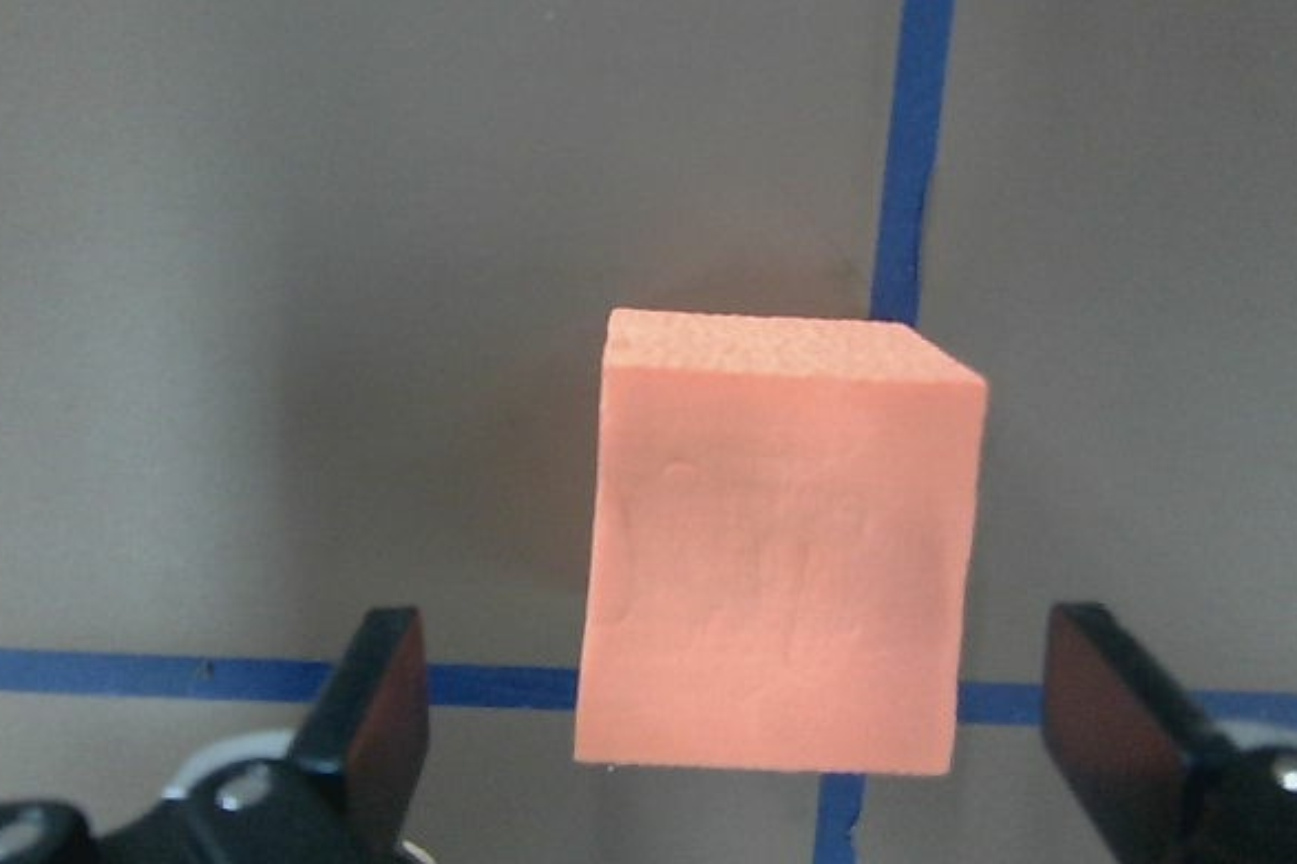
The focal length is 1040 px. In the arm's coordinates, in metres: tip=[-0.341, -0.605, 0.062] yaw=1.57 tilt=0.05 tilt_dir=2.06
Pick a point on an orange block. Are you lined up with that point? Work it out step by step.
Orange block: pixel (787, 496)
Going straight down, the gripper lands at: (728, 624)
Gap right in the picture ≈ 0.009 m
Gap up in the picture ≈ 0.021 m
Picture right, in the arm's axes = (cos(yaw), sin(yaw)) = (cos(1.57), sin(1.57)) = (0.001, 1.000)
Picture up, in the arm's axes = (-sin(yaw), cos(yaw)) = (-1.000, 0.001)
Move = gap right × picture right + gap up × picture up = 0.009 × (0.001, 1.000) + 0.021 × (-1.000, 0.001) = (-0.021, 0.009) m
Goal = tip + move = (-0.341, -0.605) + (-0.021, 0.009) = (-0.362, -0.596) m
Length of the move = √((-0.021)² + 0.009²) = 0.023 m
Lined up (within 0.02 m)? 0.023 ≥ 0.02, so no
